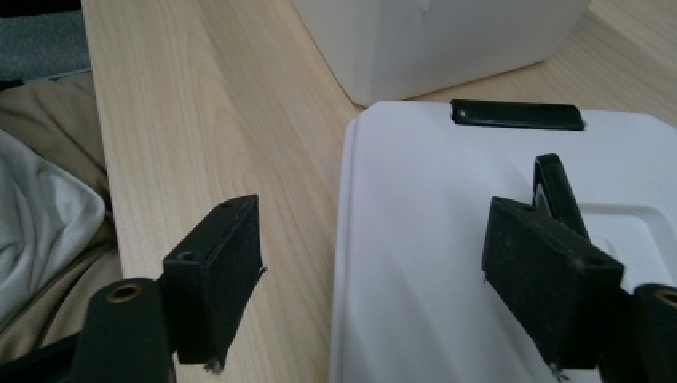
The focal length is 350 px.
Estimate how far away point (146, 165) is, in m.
0.195
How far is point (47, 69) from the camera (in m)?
1.061
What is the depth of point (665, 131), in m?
0.180
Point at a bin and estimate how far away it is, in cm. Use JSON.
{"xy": [439, 40], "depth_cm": 18.4}
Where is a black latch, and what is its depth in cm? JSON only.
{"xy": [516, 114], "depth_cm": 18.0}
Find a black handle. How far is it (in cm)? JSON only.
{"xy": [554, 192], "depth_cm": 10.1}
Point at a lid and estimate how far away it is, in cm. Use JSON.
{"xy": [431, 198], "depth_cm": 15.7}
